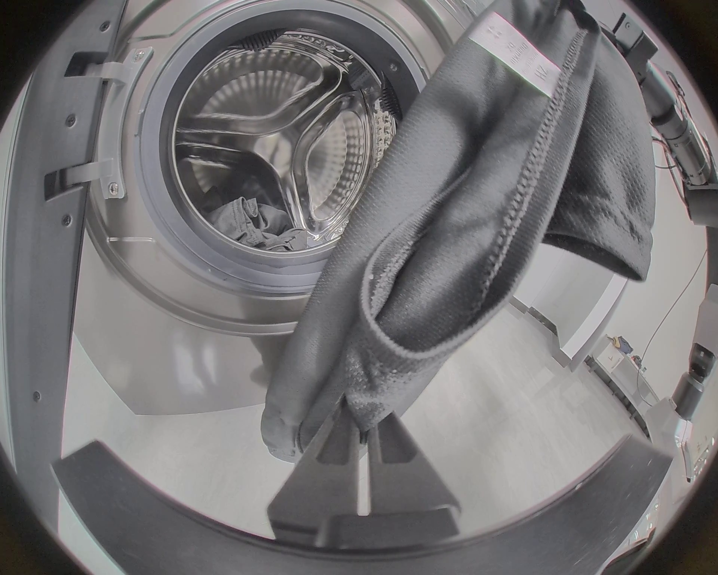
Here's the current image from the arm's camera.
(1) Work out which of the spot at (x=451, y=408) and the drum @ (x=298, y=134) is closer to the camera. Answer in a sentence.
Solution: Pretty sure it's the drum @ (x=298, y=134).
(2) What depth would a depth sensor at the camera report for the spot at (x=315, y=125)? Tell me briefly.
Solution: 351 mm, roughly.
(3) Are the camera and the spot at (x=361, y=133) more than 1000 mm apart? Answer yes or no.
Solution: No
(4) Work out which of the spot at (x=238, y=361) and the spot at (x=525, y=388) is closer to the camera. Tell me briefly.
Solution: Closer: the spot at (x=238, y=361)
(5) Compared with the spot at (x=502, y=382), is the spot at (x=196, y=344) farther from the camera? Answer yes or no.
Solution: No
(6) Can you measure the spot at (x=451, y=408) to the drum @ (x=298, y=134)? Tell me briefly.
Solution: Looks like 834 mm.
